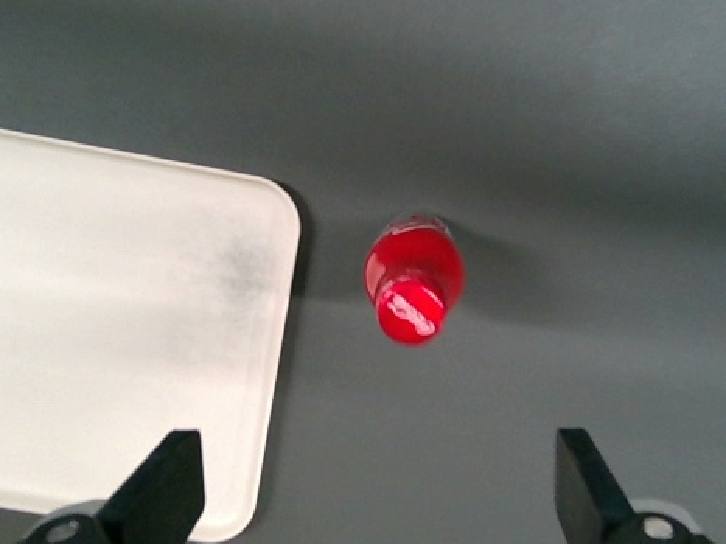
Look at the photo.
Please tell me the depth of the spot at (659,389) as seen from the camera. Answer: Depth: 42.1 cm.
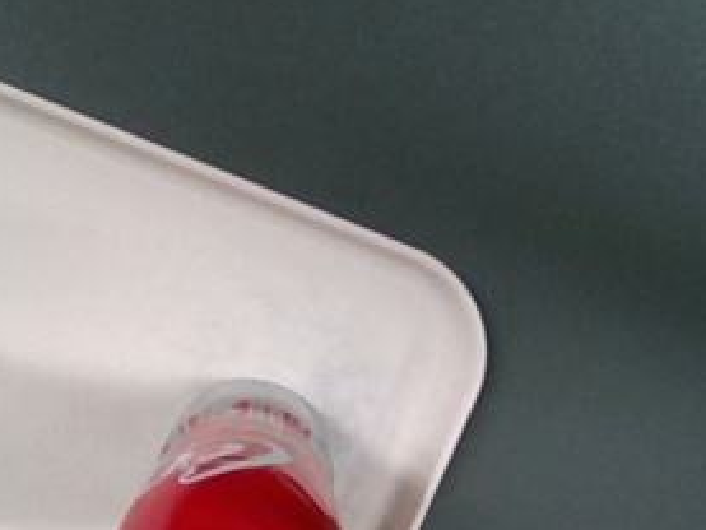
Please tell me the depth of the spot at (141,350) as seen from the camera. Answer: Depth: 30.8 cm.
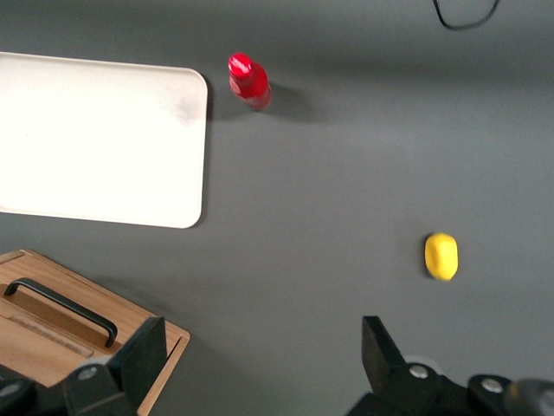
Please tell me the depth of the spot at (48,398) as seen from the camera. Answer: Depth: 9.4 cm.
